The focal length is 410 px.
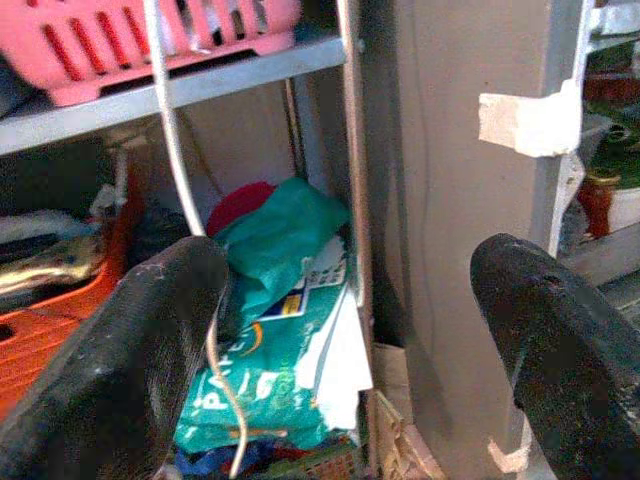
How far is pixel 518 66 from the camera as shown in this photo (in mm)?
253

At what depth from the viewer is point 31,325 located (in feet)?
1.215

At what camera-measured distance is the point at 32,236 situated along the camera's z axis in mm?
537

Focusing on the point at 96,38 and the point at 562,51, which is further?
the point at 96,38

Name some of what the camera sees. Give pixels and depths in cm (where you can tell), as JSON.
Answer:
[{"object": "thin white cord", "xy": [175, 149]}, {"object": "green plastic package", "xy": [271, 340], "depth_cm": 51.6}]

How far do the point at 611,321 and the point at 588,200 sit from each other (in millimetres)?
563

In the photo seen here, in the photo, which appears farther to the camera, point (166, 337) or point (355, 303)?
point (355, 303)

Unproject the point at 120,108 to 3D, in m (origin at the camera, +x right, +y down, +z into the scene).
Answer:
(-0.165, -0.106, 0.332)

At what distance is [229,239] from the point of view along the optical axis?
1.946 ft

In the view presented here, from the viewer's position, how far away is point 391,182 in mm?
506

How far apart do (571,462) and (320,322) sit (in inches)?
18.39

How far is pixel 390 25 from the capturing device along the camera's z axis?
0.378 meters

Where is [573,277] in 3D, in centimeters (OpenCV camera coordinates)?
(4.6, 0.7, 7.5)

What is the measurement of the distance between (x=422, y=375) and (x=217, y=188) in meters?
0.492

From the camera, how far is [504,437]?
0.456 m

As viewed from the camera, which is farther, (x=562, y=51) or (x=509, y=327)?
(x=562, y=51)

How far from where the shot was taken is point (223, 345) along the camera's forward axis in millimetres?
505

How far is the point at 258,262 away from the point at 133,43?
30.4 centimetres
